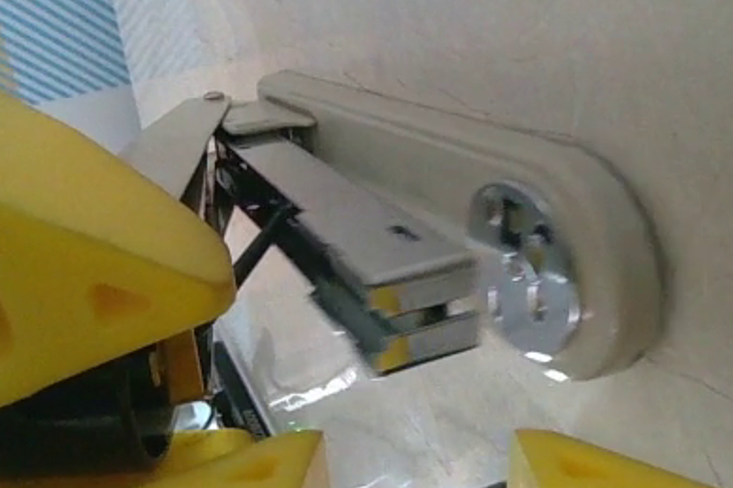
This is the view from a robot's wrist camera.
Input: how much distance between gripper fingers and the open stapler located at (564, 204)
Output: around 43 millimetres
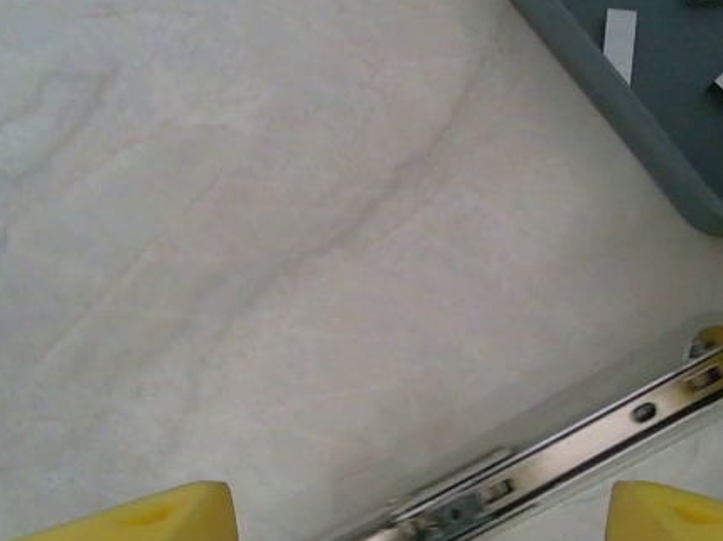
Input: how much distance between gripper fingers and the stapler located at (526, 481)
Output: around 144 millimetres
